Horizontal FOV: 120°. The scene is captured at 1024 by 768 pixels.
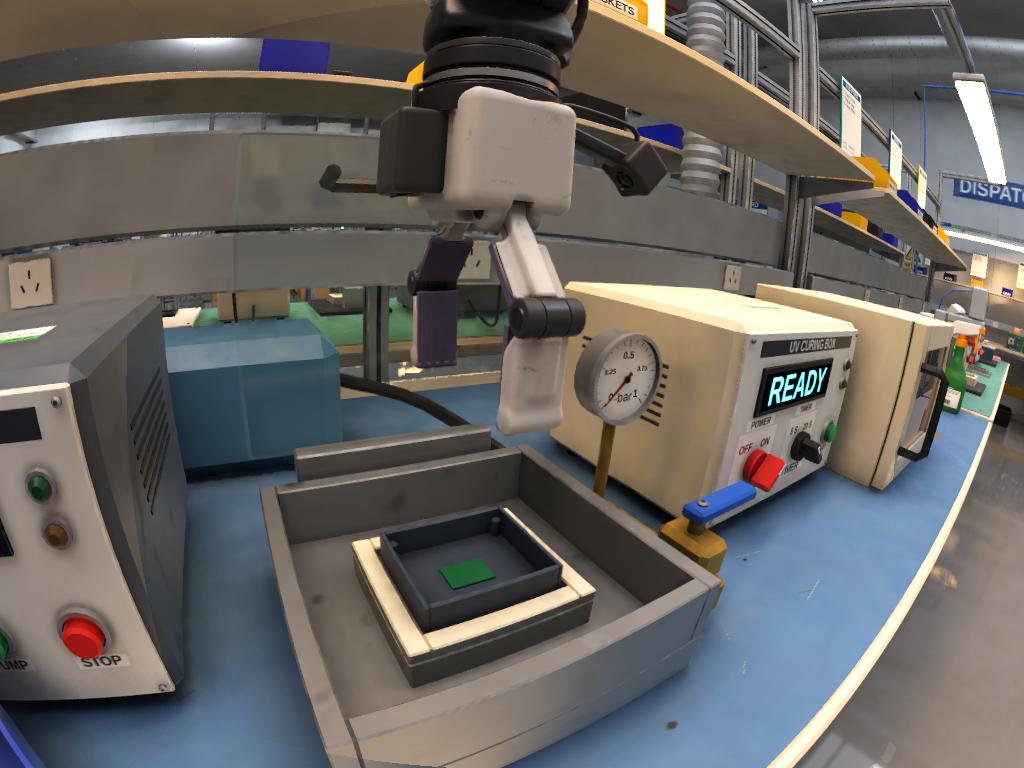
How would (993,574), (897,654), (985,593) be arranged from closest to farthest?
(897,654), (985,593), (993,574)

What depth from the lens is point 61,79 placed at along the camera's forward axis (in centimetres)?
537.5

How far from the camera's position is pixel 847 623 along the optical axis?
0.952ft

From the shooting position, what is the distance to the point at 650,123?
818.3cm

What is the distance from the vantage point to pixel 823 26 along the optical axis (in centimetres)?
433.3

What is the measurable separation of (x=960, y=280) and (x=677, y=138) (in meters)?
5.724

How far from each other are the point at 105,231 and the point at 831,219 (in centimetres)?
263.4

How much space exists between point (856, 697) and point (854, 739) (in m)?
0.168

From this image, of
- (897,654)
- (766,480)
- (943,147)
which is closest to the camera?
(766,480)

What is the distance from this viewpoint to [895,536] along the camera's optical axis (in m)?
0.400

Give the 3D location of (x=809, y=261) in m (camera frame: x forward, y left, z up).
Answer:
(1.448, -1.029, 0.424)

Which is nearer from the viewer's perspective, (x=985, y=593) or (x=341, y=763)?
(x=341, y=763)

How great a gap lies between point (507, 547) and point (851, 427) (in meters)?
0.495

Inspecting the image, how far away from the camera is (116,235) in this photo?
51.7 cm

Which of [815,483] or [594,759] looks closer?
[594,759]

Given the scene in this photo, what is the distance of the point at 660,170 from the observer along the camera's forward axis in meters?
0.242

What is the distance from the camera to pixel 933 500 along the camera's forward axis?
0.469 m

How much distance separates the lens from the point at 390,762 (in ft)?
0.506

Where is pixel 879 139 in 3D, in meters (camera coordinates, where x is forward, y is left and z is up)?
(1.551, -1.625, 1.081)

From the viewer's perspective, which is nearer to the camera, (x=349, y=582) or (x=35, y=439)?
(x=35, y=439)

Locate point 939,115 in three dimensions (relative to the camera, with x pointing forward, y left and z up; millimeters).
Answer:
(3838, -5392, 3387)

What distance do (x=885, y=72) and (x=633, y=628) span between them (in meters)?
7.746

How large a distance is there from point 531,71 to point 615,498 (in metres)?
0.405
